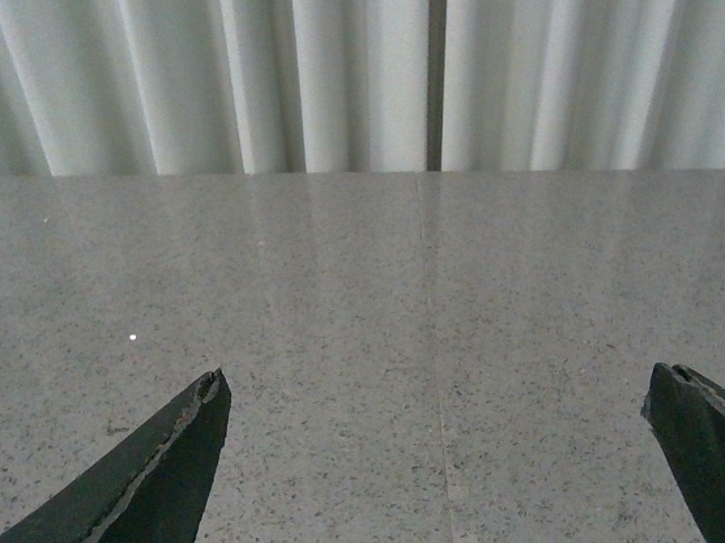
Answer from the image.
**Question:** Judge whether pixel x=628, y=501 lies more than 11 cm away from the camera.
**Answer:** Yes.

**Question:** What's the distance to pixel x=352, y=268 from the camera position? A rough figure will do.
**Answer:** About 46 cm.

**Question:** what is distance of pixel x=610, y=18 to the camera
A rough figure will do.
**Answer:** About 60 cm.

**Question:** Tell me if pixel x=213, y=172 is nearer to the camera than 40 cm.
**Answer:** No.

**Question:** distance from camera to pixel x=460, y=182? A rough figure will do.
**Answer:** About 63 cm.

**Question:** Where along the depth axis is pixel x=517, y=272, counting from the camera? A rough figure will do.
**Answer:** About 45 cm.

